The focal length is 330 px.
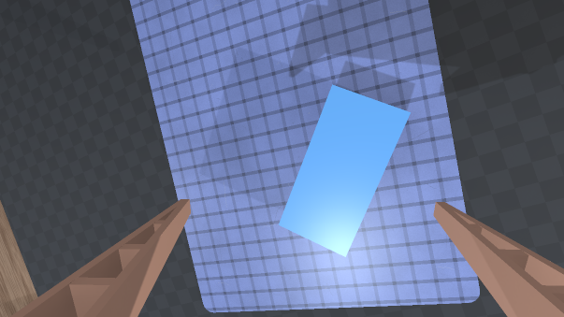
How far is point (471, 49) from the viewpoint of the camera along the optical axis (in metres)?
0.234

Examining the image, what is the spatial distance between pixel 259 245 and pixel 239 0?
0.215 metres

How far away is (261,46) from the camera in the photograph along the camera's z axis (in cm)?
27.6

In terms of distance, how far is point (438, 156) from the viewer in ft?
0.810

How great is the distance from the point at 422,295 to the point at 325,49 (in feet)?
0.694

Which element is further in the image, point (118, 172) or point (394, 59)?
point (118, 172)

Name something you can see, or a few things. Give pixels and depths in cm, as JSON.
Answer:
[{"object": "block", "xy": [342, 168], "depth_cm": 22.6}]

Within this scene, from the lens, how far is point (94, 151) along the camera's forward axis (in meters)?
0.344

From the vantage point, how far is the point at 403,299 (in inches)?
10.53

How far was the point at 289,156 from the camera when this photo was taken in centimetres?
28.1

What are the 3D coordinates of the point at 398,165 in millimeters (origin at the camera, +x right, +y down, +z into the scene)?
(91, 5, 256)

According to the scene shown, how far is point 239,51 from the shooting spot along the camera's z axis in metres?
0.282

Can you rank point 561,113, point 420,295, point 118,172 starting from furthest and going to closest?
point 118,172 → point 420,295 → point 561,113

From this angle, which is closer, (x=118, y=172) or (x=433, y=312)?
(x=433, y=312)

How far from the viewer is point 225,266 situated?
12.31 inches

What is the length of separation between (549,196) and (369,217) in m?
0.123

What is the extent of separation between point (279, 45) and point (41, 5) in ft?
0.872

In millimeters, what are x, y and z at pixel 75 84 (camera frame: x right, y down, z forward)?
(-216, -77, 341)
